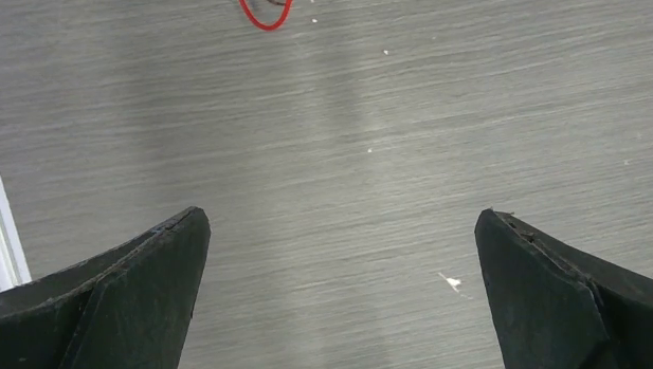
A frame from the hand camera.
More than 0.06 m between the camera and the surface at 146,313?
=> Yes.
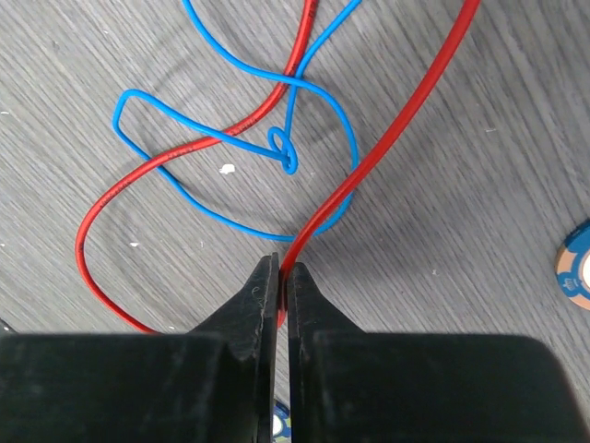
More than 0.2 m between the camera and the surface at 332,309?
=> No.
